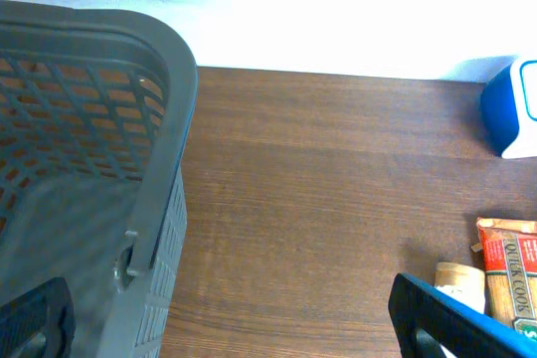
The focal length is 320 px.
(1) the move, not forward, that aims the claw at the grey basket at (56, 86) (millimetres)?
Solution: left 166 mm, up 19 mm
